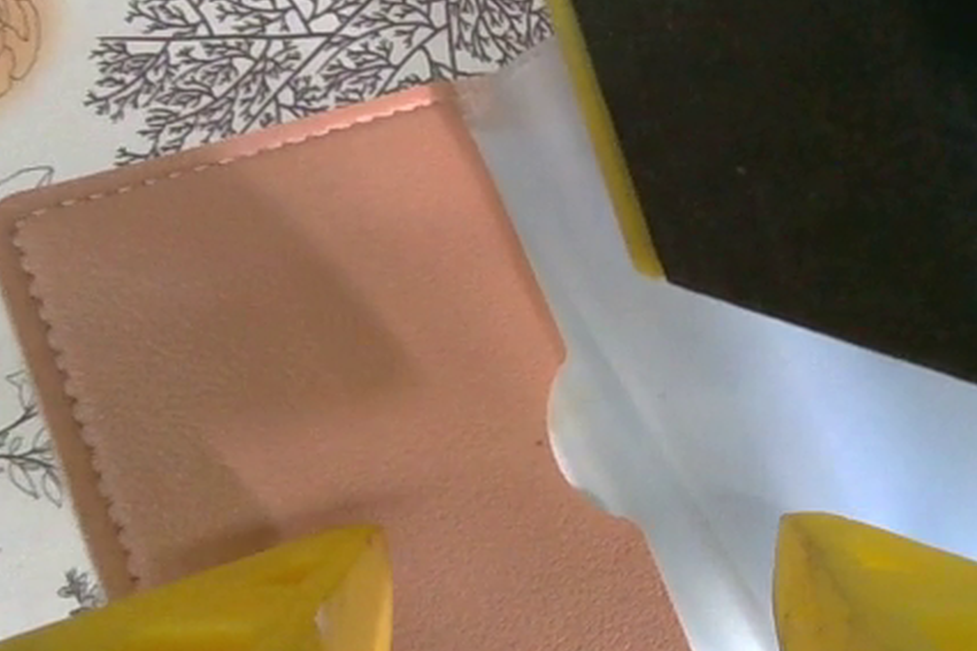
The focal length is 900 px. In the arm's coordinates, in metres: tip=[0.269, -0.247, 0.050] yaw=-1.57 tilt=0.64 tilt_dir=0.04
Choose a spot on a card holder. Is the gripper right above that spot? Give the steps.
Card holder: at (260, 304)
Where the gripper would land: (589, 522)
Gap right in the picture: about -0.037 m
Gap up in the picture: about 0.028 m
Picture right, in the arm's axes = (cos(yaw), sin(yaw)) = (cos(-1.57), sin(-1.57)) = (0.001, -1.000)
Picture up, in the arm's axes = (-sin(yaw), cos(yaw)) = (1.000, 0.001)
Move = gap right * picture right + gap up * picture up = -0.037 * (0.001, -1.000) + 0.028 * (1.000, 0.001) = (0.028, 0.037) m
New position = tip + move = (0.269, -0.247) + (0.028, 0.037) = (0.297, -0.210) m
Length of the move = sqrt(0.028^2 + 0.037^2) = 0.046 m
Lined up (within 0.02 m)? 0.046 >= 0.02, so no
